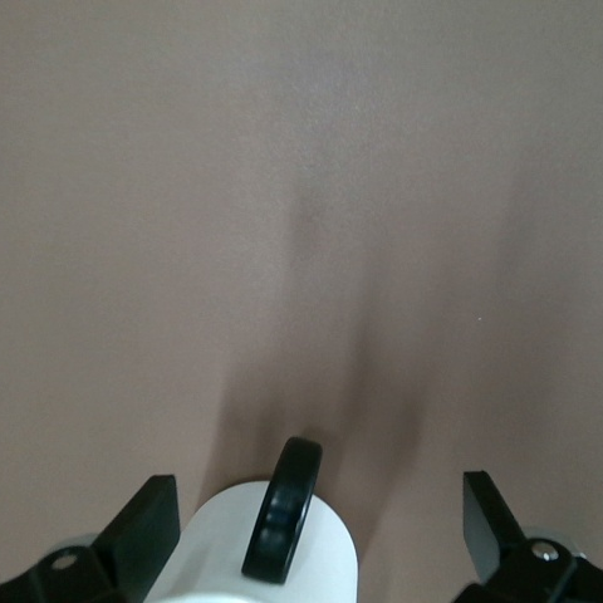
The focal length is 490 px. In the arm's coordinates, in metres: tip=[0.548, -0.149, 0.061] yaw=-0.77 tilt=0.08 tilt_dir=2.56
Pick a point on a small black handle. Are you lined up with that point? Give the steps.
Small black handle: at (284, 508)
Spot straight below the gripper: (340, 408)
Offset right in the image ~ -0.015 m
Offset up in the image ~ -0.017 m
Image right, in the arm's axes = (cos(yaw), sin(yaw)) = (cos(-0.77), sin(-0.77)) = (0.718, -0.696)
Image up, in the arm's axes = (-sin(yaw), cos(yaw)) = (0.696, 0.718)
Move = offset right * image right + offset up * image up = -0.015 * (0.718, -0.696) + (-0.017) * (0.696, 0.718) = (-0.023, -0.002) m
Goal = tip + move = (0.548, -0.149) + (-0.023, -0.002) = (0.525, -0.151) m
Distance to move = sqrt((-0.023)**2 + (-0.002)**2) = 0.023 m
Lined up (within 0.02 m)? 0.023 >= 0.02, so no
